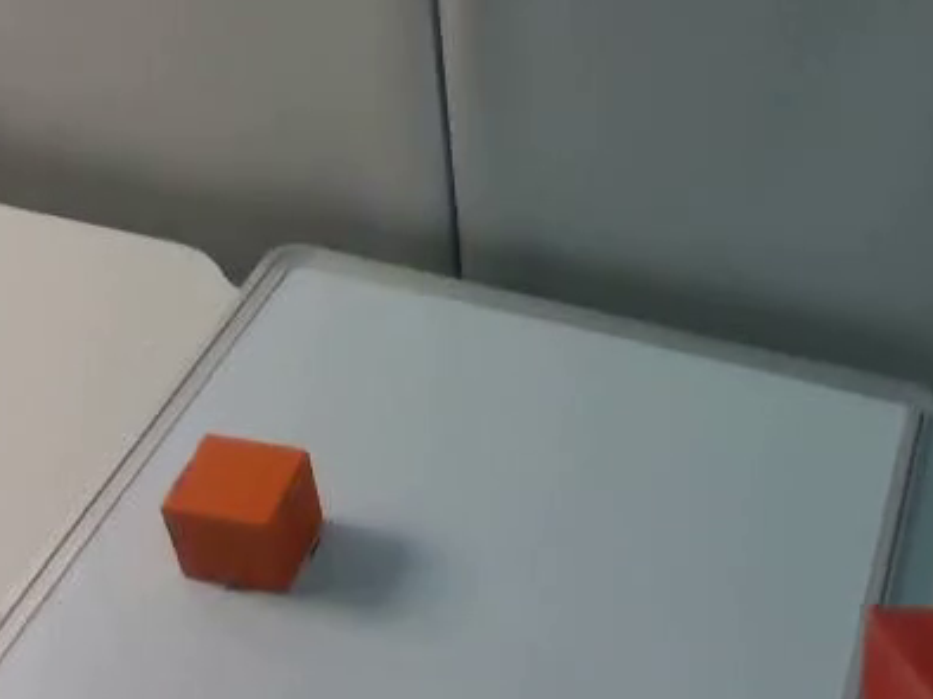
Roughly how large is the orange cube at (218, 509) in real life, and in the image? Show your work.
True span ≈ 7.5 cm
Edges: (163, 500), (320, 526)
Span in the image = √((320 − 163)² + (526 − 500)²) = 159 px
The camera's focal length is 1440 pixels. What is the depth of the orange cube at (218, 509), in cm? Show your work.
Depth = focal length × true span ÷ span in the image = 1440 × 7.5 ÷ 159 = 67.9 cm
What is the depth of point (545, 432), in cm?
75.9
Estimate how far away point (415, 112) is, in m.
0.793
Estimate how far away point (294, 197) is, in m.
0.869
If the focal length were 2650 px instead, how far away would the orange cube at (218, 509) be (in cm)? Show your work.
Depth = focal length × true span ÷ span in the image = 2650 × 7.5 ÷ 159 = 125.0 cm
